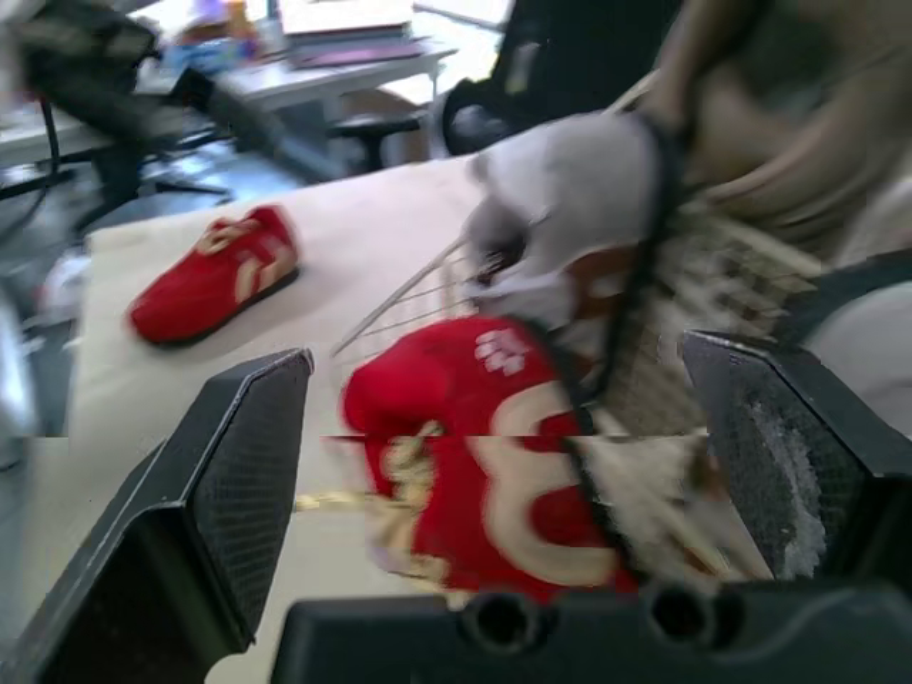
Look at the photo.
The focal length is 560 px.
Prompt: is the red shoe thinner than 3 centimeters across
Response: no

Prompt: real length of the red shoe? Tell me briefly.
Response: Probably 16.2 centimeters.

